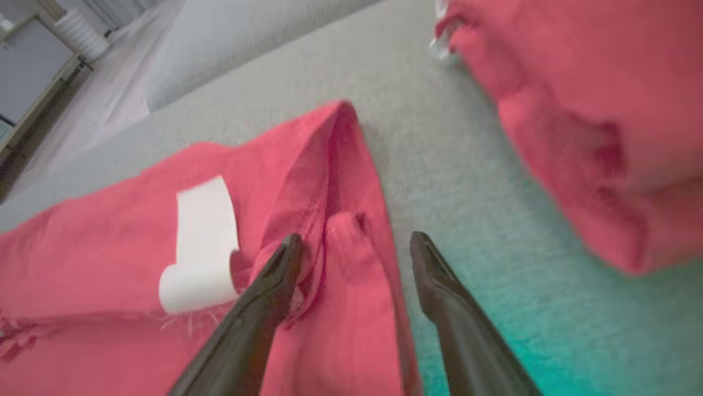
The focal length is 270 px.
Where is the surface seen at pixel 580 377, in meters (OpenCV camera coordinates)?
(0.063, 0.043, 0.072)

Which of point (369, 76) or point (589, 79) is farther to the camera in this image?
point (369, 76)

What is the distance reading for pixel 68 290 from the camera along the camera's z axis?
12.9 centimetres

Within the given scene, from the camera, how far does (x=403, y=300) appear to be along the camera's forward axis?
9.7cm

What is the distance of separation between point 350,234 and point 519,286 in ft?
0.195

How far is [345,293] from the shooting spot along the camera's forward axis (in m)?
0.100

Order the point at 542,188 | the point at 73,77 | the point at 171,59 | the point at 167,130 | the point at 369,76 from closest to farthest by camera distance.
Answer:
the point at 542,188 < the point at 369,76 < the point at 167,130 < the point at 171,59 < the point at 73,77

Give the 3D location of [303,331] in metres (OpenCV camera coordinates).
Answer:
(-0.018, 0.041, 0.099)

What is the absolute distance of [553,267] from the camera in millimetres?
86

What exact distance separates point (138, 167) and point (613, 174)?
0.267 metres

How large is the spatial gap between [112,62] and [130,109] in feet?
3.967

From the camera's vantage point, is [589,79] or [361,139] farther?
[361,139]

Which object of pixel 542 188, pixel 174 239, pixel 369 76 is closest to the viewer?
pixel 542 188

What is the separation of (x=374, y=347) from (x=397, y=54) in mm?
165

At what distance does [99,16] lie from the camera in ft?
8.502

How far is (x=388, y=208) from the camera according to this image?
0.374 feet

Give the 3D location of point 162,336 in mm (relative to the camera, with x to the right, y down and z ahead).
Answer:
(-83, 51, 116)

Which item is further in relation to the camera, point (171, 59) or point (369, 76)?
point (171, 59)

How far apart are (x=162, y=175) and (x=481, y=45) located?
167 millimetres

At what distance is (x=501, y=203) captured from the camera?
101mm

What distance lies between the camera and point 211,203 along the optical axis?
12.6 cm

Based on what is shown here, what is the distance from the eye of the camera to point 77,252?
144mm

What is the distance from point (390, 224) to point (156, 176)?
0.135 meters
